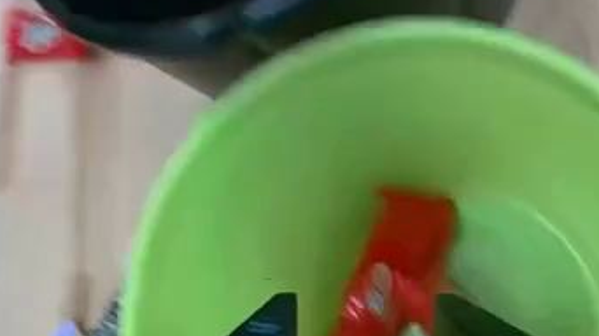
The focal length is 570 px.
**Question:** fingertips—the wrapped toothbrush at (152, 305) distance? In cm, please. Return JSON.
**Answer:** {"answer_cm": null}

**Question:** Find a red candy bar. Give the pixel, then the depth in cm. Return JSON.
**Answer:** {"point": [384, 298], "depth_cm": 22.8}

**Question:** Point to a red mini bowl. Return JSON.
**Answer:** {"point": null}

**Question:** Locate a green bucket with one point. Return JSON.
**Answer:** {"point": [232, 205]}

